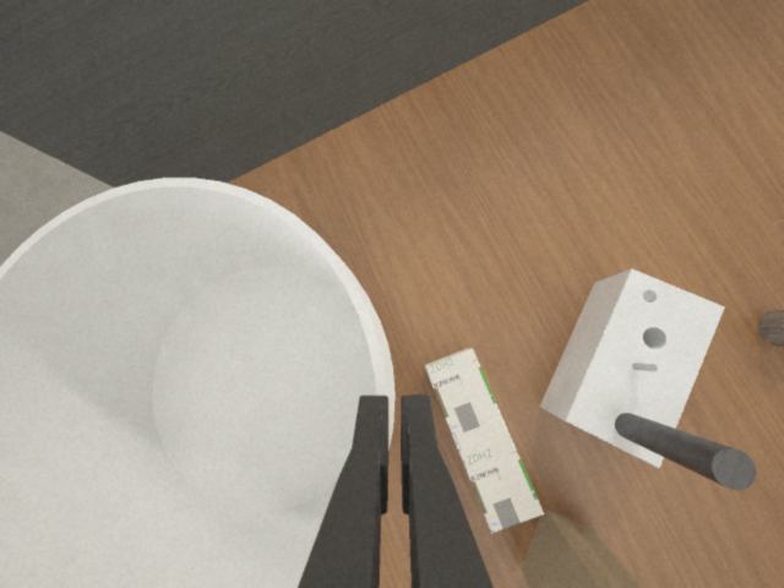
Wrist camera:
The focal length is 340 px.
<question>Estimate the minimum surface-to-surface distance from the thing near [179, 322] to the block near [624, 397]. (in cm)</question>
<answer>9.9 cm</answer>
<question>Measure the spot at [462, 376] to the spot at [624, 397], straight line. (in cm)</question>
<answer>9.0 cm</answer>
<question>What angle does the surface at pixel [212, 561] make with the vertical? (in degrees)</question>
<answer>10°</answer>
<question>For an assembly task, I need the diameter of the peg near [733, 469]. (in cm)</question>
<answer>1.5 cm</answer>
